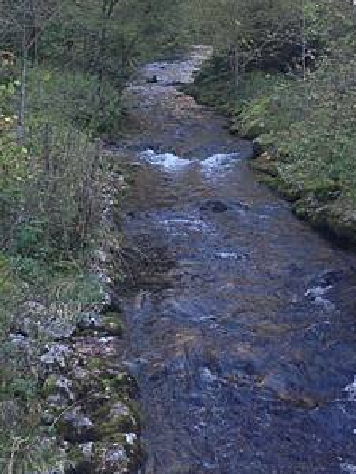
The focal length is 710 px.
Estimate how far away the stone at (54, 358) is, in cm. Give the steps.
Edge pixels: (40, 356), (71, 356)
True span ≈ 25.7 cm
Span in pixels = 71 - 40 = 31 px
Distance from the camera = focal length * true span / span in pixels = 710 * 25.7 / 31 = 588.6 cm
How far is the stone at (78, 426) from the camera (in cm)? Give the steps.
Edge pixels: (56, 424), (95, 425)
True span ≈ 28.0 cm
Span in pixels = sqrt((95 - 56)^2 + (425 - 424)^2) = 39 px
Distance from the camera = focal length * true span / span in pixels = 710 * 28.0 / 39 = 509.7 cm
